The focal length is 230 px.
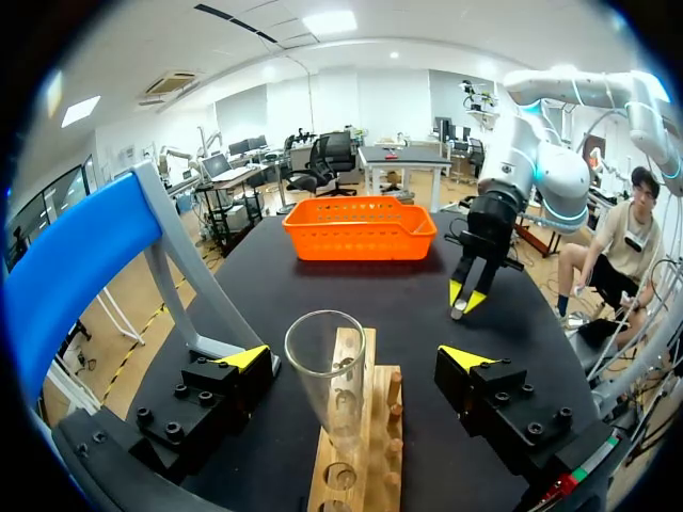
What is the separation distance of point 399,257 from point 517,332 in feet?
0.85

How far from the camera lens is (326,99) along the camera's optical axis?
12.904 feet

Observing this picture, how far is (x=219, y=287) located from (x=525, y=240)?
2735 mm

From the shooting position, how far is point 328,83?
145.67 inches

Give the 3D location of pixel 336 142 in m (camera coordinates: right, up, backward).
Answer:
(-0.228, 1.778, -2.889)

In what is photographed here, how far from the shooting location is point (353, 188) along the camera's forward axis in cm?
348.4

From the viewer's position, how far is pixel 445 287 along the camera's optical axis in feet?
1.22

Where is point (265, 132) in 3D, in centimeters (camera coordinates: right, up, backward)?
(-217.4, 333.3, -461.6)

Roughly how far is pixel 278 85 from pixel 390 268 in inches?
226.00

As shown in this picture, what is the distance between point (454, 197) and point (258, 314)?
3.39 metres

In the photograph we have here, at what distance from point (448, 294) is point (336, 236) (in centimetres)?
22.5

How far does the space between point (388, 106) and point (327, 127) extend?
1.45m

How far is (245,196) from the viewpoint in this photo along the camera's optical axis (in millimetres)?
2309

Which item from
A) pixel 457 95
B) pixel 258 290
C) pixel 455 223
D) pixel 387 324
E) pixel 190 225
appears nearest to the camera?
pixel 387 324

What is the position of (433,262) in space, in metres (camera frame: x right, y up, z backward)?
(0.161, 0.007, -0.431)

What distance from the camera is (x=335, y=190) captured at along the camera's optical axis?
296.2 centimetres

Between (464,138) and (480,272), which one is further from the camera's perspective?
(464,138)

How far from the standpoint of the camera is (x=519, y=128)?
26.1 centimetres

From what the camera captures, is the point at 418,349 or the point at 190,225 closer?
the point at 418,349

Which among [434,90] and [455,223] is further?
[434,90]

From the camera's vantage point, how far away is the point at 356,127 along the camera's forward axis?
4.31 m

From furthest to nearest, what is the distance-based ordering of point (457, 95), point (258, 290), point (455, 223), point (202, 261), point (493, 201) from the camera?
point (457, 95) → point (455, 223) → point (258, 290) → point (493, 201) → point (202, 261)

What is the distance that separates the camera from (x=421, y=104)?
3865 millimetres
